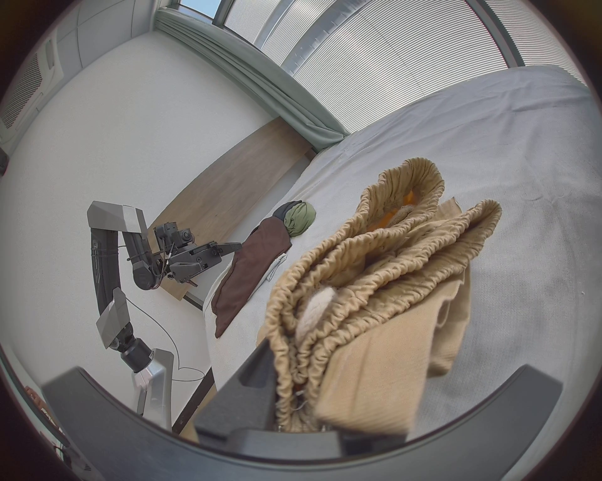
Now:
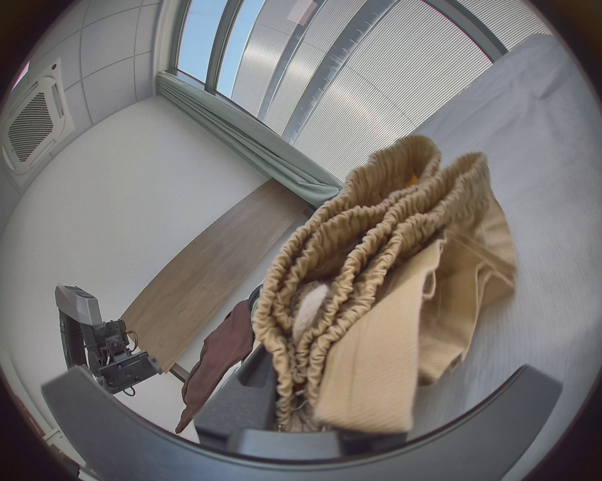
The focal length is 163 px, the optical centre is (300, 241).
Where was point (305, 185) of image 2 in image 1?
[312, 127]
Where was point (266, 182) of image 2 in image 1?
[273, 120]
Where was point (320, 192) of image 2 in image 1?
[326, 135]
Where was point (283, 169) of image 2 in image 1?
[293, 109]
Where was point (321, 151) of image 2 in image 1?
[332, 98]
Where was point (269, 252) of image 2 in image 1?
[276, 186]
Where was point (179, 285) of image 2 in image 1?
[192, 213]
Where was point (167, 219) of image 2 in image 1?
[174, 151]
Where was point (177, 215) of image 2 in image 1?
[185, 147]
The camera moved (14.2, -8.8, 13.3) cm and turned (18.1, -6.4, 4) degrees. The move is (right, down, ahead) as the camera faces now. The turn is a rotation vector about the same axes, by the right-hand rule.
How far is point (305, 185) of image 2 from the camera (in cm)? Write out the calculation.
In image 1: (312, 127)
Lens distortion: too large to triangulate
Depth by eye: about 113.8 cm
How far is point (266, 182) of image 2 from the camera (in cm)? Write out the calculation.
In image 1: (273, 120)
Lens distortion: too large to triangulate
Depth by eye: about 125.6 cm
